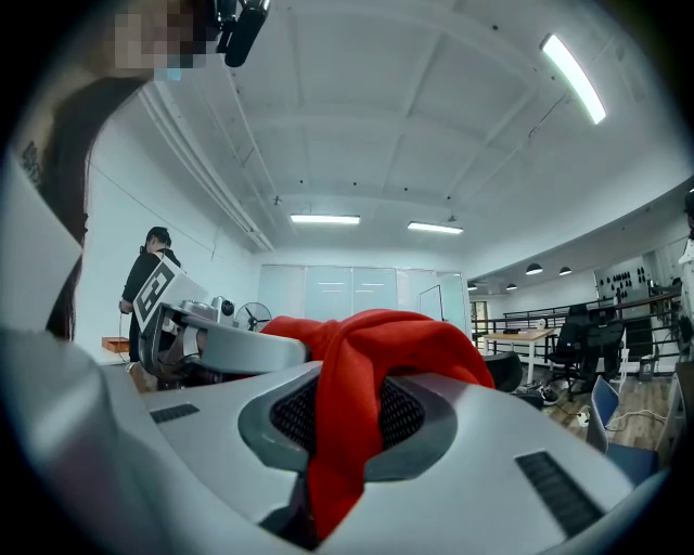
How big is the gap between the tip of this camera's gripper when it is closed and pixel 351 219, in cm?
295.9

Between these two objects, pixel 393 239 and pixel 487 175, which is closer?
pixel 487 175

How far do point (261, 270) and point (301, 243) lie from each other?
1232mm

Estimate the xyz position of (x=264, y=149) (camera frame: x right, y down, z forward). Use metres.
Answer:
(-1.506, -2.252, 2.219)

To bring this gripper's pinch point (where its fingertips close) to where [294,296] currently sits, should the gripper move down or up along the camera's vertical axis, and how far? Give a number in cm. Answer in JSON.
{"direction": "down", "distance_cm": 38.9}

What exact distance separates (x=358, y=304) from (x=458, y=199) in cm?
347.8

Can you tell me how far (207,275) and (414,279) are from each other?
4.527 metres

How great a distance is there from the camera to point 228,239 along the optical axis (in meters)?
2.802

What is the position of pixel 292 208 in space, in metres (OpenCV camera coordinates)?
(-1.366, -1.630, 3.557)

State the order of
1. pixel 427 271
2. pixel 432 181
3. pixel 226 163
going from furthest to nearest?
pixel 427 271
pixel 432 181
pixel 226 163

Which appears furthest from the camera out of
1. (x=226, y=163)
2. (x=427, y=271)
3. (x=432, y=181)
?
(x=427, y=271)

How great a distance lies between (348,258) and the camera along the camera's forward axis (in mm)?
4091

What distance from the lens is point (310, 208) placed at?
11.784 feet

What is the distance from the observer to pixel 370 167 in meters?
2.714

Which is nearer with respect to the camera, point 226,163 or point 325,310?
point 226,163

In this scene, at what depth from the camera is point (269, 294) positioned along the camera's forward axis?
3.705 metres

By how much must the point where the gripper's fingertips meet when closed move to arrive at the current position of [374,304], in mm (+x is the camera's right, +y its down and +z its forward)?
(594, 581, 3795)

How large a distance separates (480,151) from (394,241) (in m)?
2.858

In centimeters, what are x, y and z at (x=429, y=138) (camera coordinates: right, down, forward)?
(128.4, -226.0, 200.7)

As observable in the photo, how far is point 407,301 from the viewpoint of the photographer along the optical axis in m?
3.988

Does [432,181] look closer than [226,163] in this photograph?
No

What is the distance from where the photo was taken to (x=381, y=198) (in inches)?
127.66

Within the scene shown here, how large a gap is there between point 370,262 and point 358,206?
1.408 m

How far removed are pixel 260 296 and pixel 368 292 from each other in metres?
2.626

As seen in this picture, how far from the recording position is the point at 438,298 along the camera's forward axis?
8.868 ft

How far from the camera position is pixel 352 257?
410.5 centimetres

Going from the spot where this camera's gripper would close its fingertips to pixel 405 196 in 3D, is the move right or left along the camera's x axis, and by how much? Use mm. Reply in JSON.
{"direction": "right", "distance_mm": 1210}
